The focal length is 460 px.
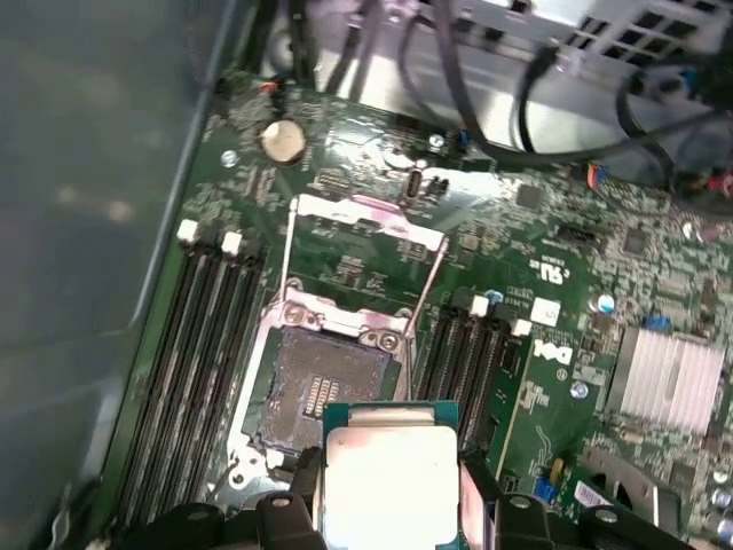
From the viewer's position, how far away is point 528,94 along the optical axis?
233 mm

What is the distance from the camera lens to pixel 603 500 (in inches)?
6.86

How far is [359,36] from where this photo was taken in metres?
0.240

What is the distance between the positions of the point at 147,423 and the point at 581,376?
21.2 cm

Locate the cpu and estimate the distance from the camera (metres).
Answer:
[389,487], 0.143 metres

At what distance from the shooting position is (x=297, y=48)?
233 mm

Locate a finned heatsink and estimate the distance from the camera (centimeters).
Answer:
(670, 385), 21.4 centimeters

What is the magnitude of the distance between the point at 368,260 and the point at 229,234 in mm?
66

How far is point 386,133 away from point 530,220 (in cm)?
8.4

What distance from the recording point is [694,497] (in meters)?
0.224

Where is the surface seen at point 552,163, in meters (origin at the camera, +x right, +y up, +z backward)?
(0.091, 0.057, -0.219)

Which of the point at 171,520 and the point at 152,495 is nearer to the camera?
the point at 171,520

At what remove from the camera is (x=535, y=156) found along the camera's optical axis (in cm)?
21.8

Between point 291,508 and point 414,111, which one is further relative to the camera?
point 414,111

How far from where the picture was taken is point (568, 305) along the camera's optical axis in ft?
0.737

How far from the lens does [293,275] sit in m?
0.220

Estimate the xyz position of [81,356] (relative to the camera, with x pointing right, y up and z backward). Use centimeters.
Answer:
(-11.0, -2.9, -17.4)

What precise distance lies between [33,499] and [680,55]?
0.343 meters

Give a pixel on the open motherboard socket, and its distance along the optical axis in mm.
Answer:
(325, 385), 216 mm

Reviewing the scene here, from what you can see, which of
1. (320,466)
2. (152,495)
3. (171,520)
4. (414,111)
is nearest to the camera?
(171,520)
